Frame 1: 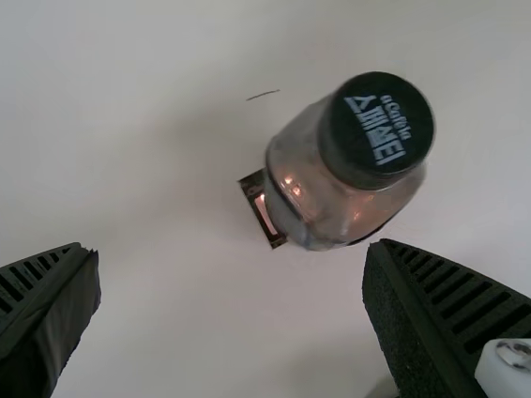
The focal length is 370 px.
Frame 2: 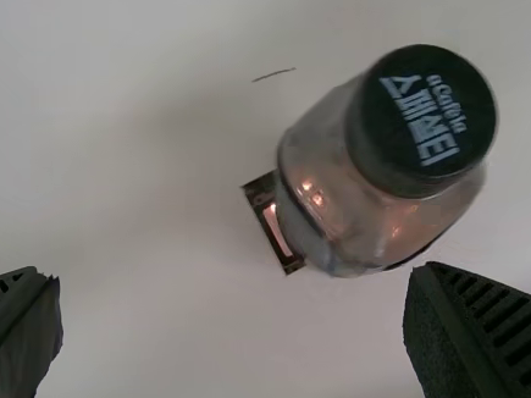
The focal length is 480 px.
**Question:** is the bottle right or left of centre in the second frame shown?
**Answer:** right

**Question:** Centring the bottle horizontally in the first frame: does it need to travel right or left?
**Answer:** left

